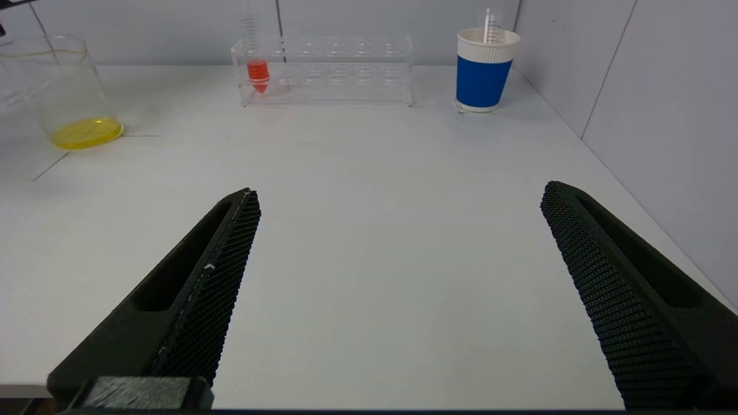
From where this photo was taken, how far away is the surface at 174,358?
71 mm or so.
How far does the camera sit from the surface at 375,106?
That's 516 mm.
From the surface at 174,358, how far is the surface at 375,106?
Roughly 480 mm.
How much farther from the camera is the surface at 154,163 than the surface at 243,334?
Depth difference is 160 mm.
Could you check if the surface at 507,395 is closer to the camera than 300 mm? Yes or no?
Yes.
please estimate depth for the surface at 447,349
Around 232 mm.
